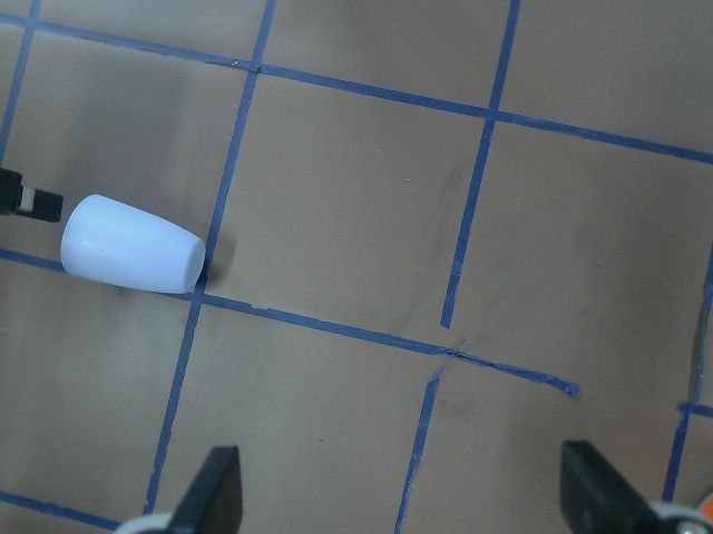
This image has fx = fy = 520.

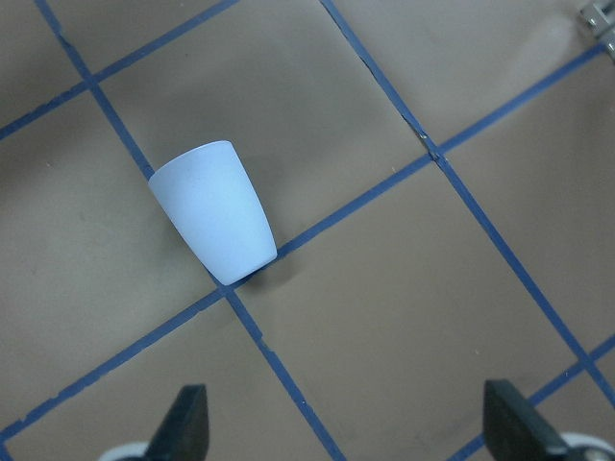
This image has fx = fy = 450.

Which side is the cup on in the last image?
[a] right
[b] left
[b] left
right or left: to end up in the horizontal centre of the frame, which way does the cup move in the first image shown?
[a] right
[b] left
[a] right
